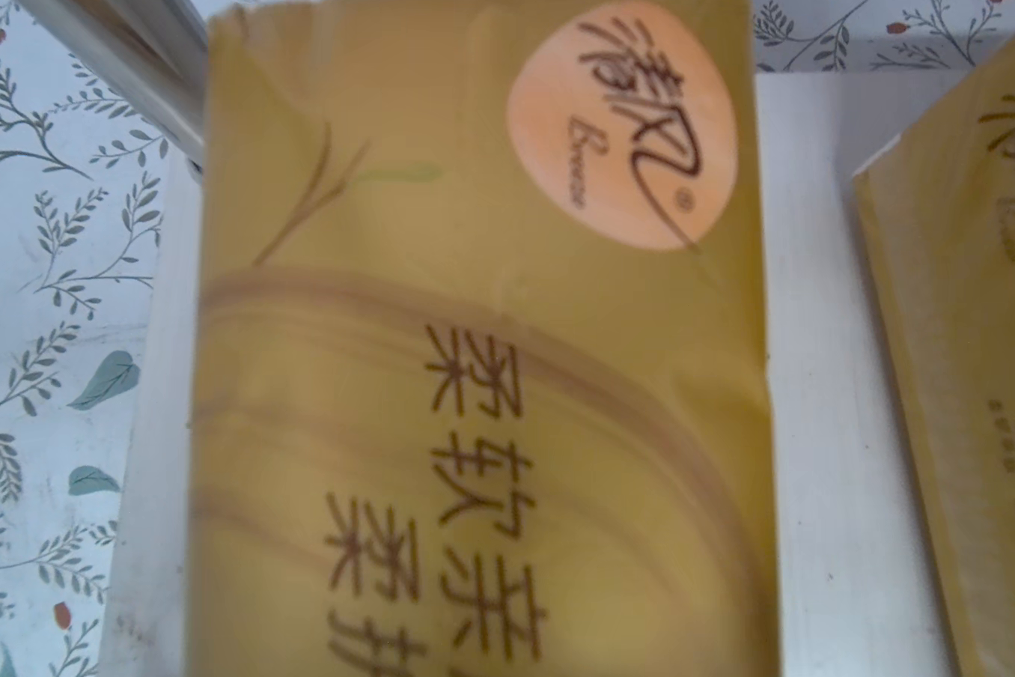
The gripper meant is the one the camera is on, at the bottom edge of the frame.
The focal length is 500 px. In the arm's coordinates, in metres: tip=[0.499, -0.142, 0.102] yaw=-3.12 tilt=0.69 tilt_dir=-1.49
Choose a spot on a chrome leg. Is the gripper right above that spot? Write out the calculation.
Chrome leg: pixel (117, 22)
Where the gripper would land: (505, 568)
Gap right in the picture ≈ -0.076 m
Gap up in the picture ≈ 0.119 m
Picture right, in the arm's axes = (cos(yaw), sin(yaw)) = (cos(-3.12), sin(-3.12)) = (-1.000, -0.022)
Picture up, in the arm's axes = (-sin(yaw), cos(yaw)) = (0.022, -1.000)
Move = gap right × picture right + gap up × picture up = -0.076 × (-1.000, -0.022) + 0.119 × (0.022, -1.000) = (0.079, -0.117) m
Target = tip + move = (0.499, -0.142) + (0.079, -0.117) = (0.578, -0.259) m
Length of the move = √(0.079² + (-0.117)²) = 0.141 m
Lined up (within 0.02 m)? 0.141 ≥ 0.02, so no
